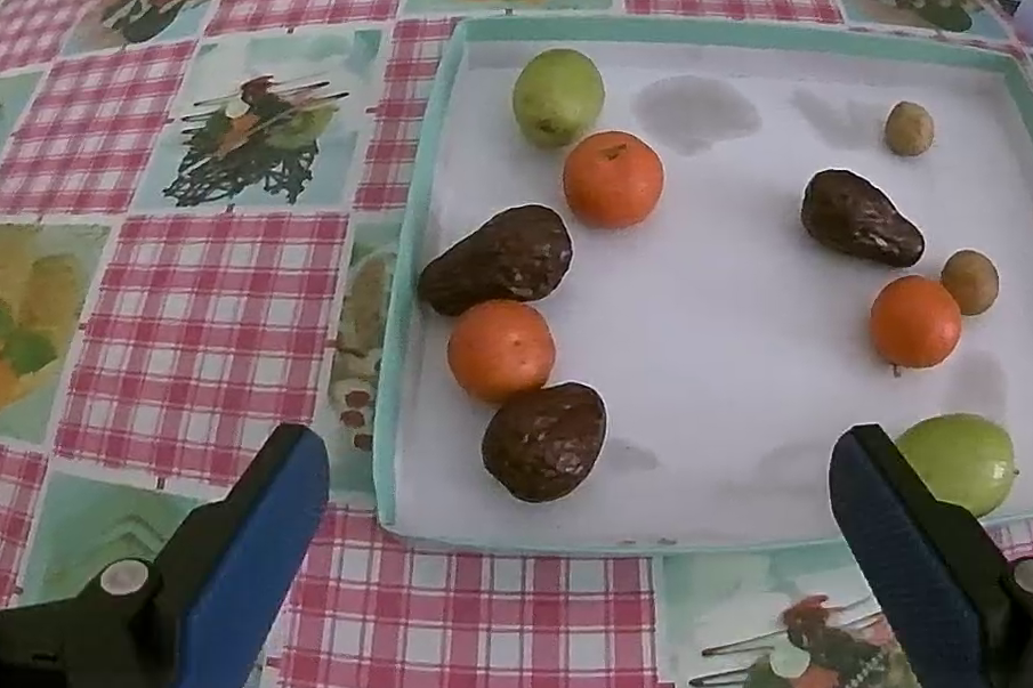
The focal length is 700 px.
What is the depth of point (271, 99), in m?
0.330
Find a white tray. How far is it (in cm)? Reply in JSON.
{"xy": [720, 332], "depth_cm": 25.6}
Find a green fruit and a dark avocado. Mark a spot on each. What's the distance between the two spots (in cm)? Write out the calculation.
Green fruit: at (562, 85), depth ≈ 28.0 cm
Dark avocado: at (517, 255), depth ≈ 24.0 cm
Gap across the image ≈ 7.0 cm
Depth gap = 28.0 − 24.0 = 4.0 cm
Straight-line distance = √(gap across the image² + depth gap²) = √(7.0² + 4.0²) = 8.1 cm
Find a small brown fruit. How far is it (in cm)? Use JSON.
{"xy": [967, 275], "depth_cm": 24.7}
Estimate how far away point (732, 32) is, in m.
0.314
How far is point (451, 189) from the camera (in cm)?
29.2
